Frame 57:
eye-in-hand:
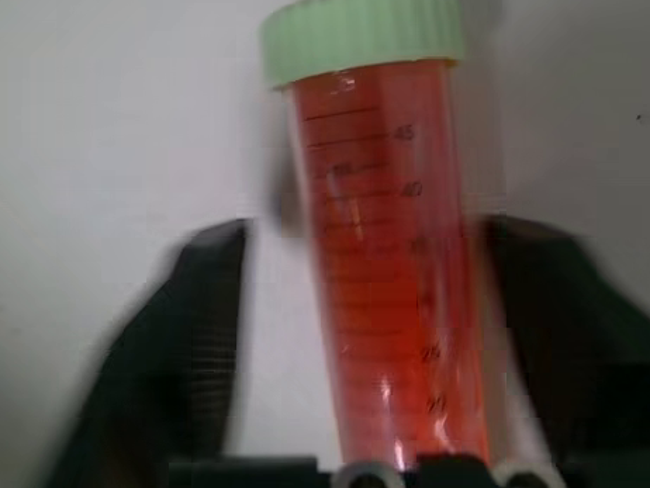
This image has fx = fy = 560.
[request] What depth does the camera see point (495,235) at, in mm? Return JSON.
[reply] {"answer_mm": 102}
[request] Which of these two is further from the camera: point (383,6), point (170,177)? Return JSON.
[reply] {"answer": "point (170,177)"}
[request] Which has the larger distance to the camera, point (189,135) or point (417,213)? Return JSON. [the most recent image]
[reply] {"answer": "point (189,135)"}
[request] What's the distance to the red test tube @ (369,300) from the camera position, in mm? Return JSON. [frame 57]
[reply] {"answer_mm": 93}
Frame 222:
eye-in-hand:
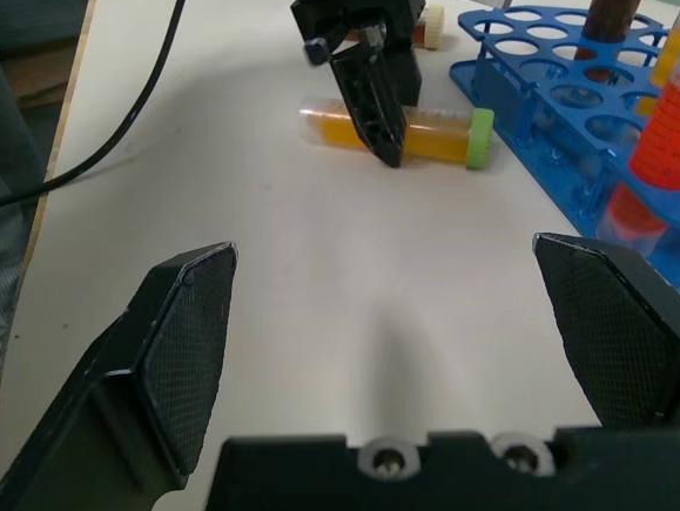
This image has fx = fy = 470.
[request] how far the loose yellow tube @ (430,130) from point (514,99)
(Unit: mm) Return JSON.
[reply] {"answer_mm": 59}
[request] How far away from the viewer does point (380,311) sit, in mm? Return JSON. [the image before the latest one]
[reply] {"answer_mm": 93}
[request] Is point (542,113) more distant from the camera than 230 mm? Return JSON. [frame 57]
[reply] {"answer": false}
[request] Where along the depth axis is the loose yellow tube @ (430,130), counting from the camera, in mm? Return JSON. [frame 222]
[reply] {"answer_mm": 258}
